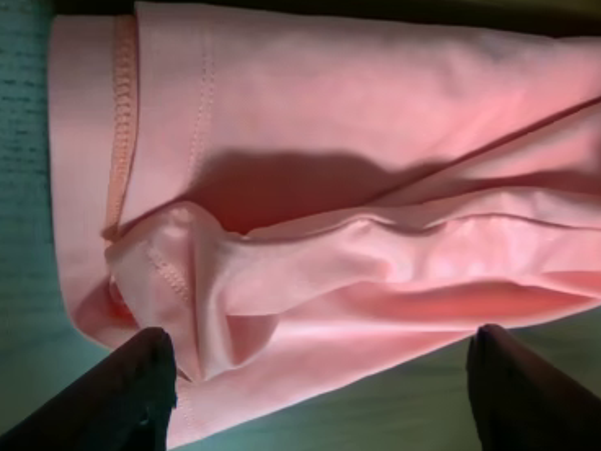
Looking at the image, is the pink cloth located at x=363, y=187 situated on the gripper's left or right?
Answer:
Right
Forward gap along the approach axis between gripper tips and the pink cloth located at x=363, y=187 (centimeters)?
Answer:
~9 centimeters
